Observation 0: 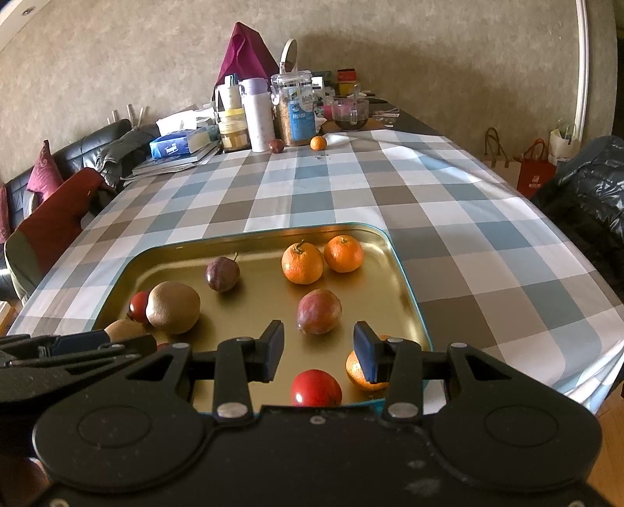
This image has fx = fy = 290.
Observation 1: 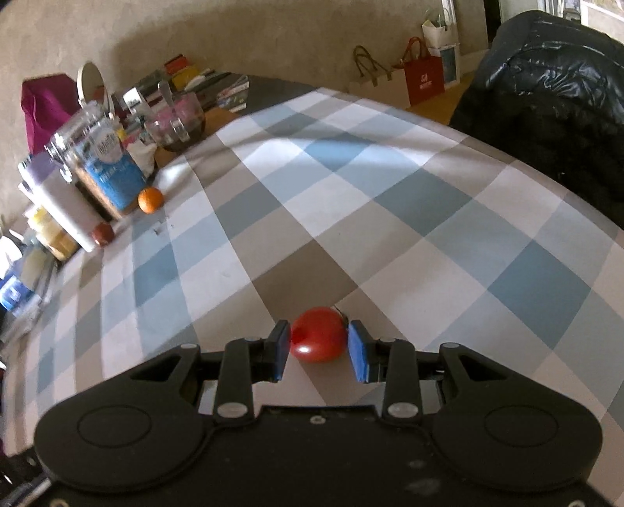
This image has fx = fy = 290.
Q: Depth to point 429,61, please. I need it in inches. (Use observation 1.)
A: 61.9 inches
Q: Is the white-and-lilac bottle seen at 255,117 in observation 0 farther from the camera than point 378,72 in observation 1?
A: no
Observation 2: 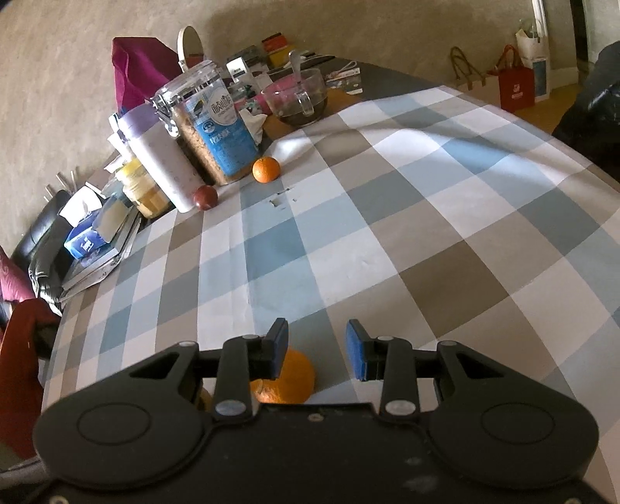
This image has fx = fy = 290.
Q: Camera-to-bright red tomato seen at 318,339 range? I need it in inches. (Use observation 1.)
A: 5.6 inches
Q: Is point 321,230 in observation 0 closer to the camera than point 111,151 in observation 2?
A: yes
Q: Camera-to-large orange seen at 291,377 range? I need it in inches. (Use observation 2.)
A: 6.2 inches
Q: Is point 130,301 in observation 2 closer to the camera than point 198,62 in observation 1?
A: yes
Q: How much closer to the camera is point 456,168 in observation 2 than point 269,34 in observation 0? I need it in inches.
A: 41.5 inches
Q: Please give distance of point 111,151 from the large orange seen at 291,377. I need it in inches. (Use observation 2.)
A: 66.8 inches
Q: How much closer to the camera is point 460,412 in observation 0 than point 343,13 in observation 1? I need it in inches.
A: 48.3 inches
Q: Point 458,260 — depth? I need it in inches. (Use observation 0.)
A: 11.8 inches
